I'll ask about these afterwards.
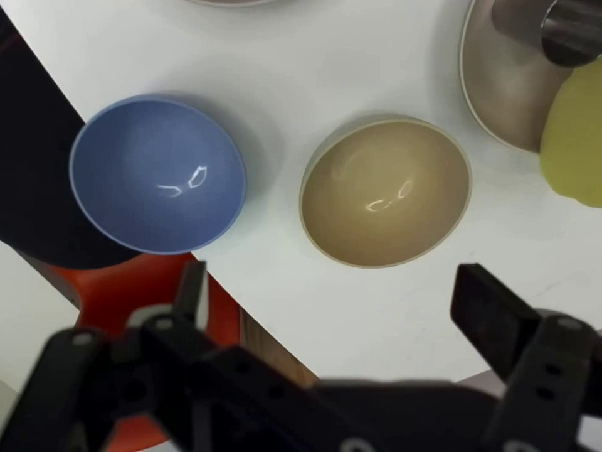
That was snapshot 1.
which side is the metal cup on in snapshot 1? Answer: Right
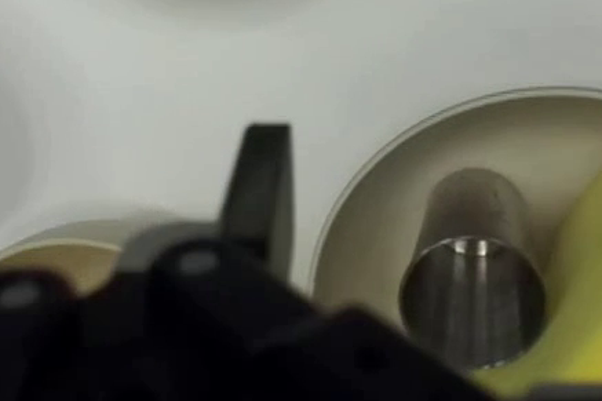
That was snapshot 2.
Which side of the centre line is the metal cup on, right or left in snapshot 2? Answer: Right
